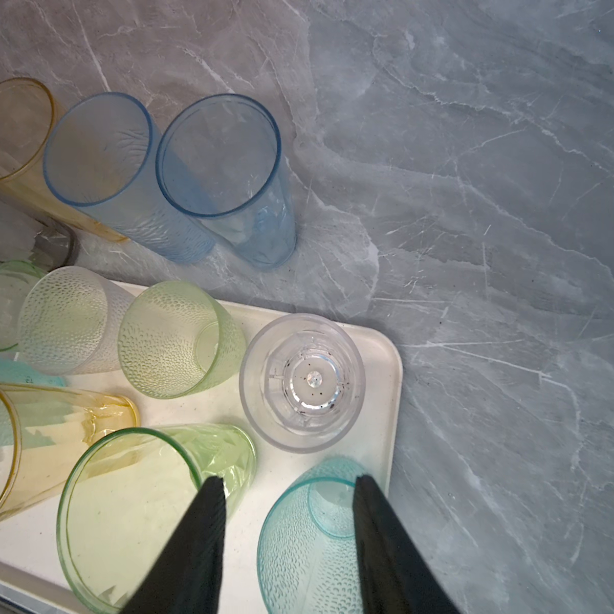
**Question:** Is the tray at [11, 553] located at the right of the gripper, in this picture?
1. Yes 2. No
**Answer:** 2

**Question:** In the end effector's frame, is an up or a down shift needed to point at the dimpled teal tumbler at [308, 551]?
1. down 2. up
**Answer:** 1

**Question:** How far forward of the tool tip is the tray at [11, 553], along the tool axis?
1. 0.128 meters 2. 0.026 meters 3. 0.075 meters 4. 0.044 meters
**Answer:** 1

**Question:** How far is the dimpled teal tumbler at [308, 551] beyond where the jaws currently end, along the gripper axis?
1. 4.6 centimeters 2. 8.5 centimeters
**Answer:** 1

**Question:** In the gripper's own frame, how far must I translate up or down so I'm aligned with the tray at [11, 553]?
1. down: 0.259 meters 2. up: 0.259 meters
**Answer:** 1

